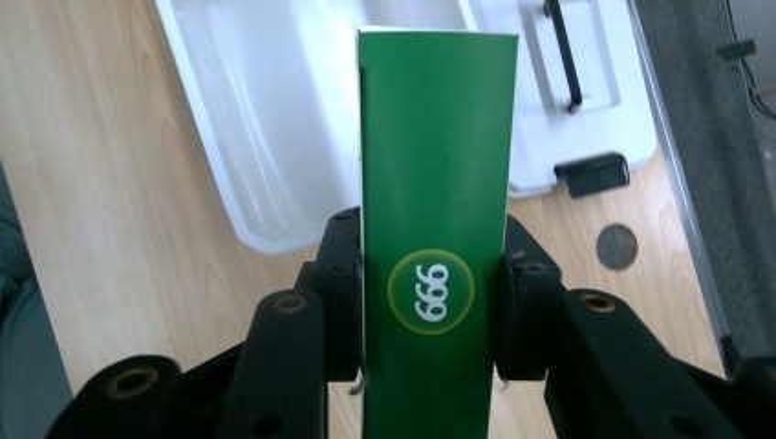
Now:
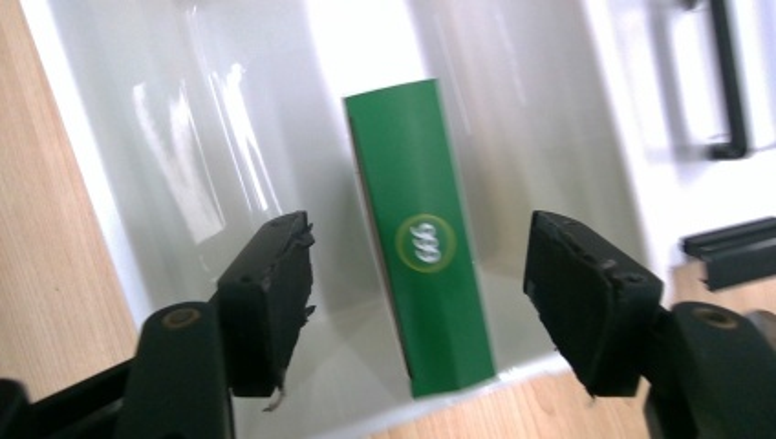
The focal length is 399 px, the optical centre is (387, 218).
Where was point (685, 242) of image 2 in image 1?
[555, 167]
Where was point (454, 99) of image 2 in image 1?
hidden
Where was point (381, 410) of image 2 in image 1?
hidden
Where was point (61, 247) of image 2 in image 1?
[110, 175]
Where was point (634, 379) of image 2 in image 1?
on the gripper
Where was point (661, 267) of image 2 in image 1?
[544, 187]
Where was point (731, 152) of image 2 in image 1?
[573, 102]
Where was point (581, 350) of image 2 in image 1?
on the gripper
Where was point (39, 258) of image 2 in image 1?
[93, 183]
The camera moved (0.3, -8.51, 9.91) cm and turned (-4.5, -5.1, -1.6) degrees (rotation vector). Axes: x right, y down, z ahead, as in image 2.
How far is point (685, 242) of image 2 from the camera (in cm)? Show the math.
Same point in image 1: (555, 167)
Lens distortion: small
Without the rotation = (555, 167) rotated by (4.5, 5.1, 1.6) degrees = (603, 137)
Shift in y = 137 - 242 = -105 px
Pixels from centre = 137 - 218 = -81 px
Depth = (focal length * move down - pixels from centre * move ahead) / shift = (399 * (-8.51) - (-81) * 9.91) / (-105) = (-3395.49 - (-802.71)) / (-105) = -2592.78 / (-105) = 24.7 cm
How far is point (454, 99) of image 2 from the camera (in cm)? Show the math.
Same point in image 1: hidden, so can't triangulate
Estimated depth ≈ 25.3 cm
